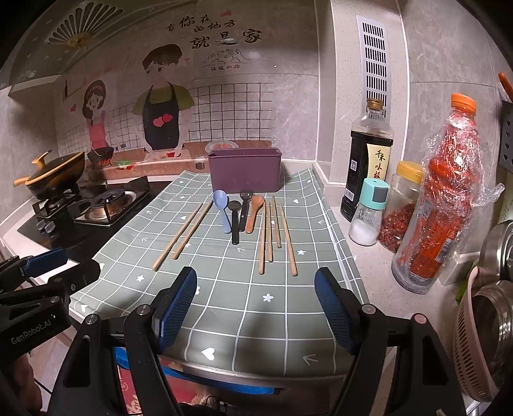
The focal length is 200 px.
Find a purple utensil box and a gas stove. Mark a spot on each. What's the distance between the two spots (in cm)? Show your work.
Purple utensil box: at (239, 169), depth ≈ 48.6 cm
Gas stove: at (88, 223), depth ≈ 38.6 cm
Difference across the image ≈ 43.0 cm
Depth difference = 48.6 − 38.6 = 10.0 cm
Total distance = √(difference across the image² + depth difference²) = √(43.0² + 10.0²) = 44.1 cm
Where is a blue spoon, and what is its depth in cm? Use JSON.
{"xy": [220, 195], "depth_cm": 46.1}
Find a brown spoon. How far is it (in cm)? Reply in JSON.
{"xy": [257, 201], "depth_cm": 45.7}
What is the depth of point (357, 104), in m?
0.338
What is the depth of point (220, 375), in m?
0.146
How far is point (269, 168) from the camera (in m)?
0.490
